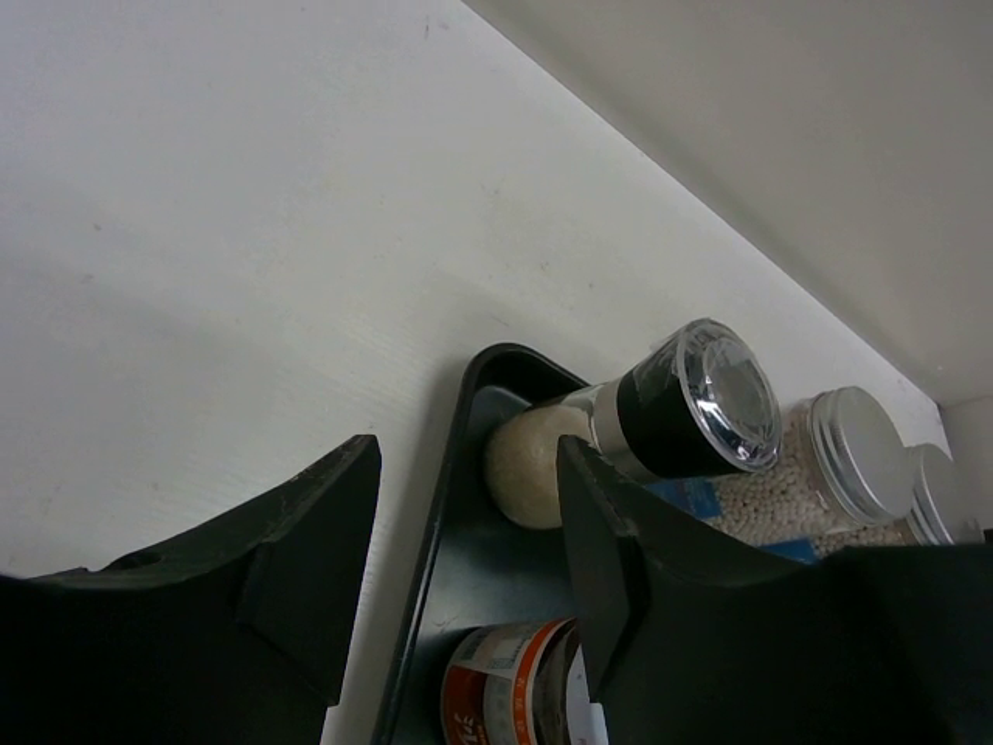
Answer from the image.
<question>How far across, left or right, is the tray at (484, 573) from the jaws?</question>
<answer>Right by 0.5 cm.</answer>
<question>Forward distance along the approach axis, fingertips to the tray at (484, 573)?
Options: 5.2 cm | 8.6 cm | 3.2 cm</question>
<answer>3.2 cm</answer>
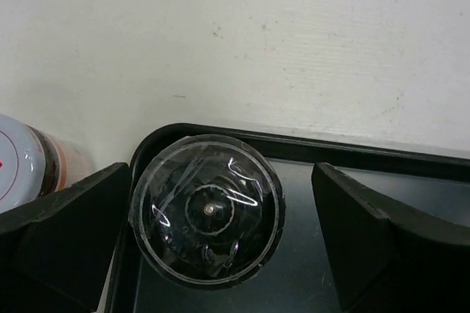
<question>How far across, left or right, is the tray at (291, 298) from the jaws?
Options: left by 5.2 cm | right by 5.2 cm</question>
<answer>right by 5.2 cm</answer>
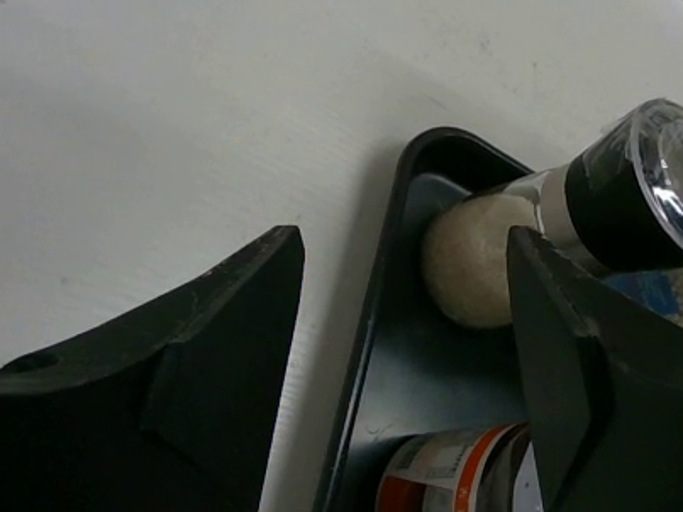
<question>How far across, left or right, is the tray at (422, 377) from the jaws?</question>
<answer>Right by 0.5 cm.</answer>
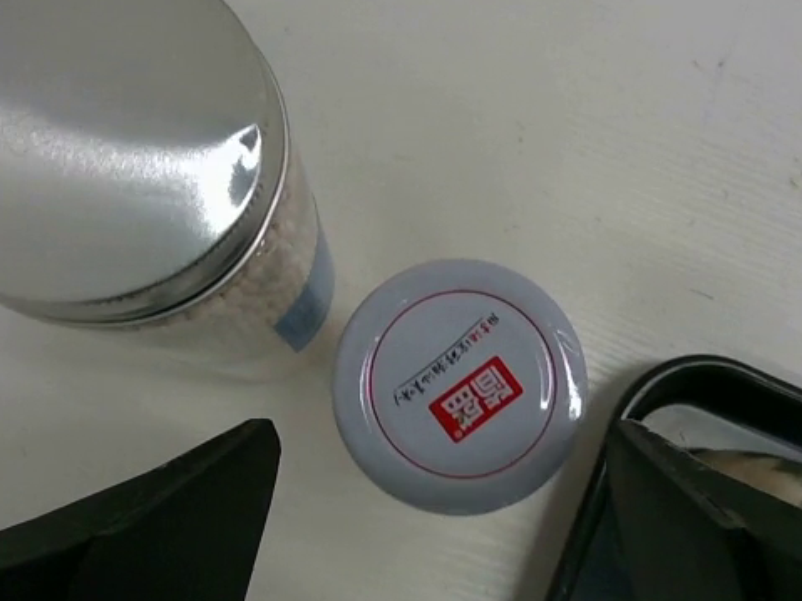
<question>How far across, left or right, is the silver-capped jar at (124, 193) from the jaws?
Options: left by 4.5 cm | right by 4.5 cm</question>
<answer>left by 4.5 cm</answer>
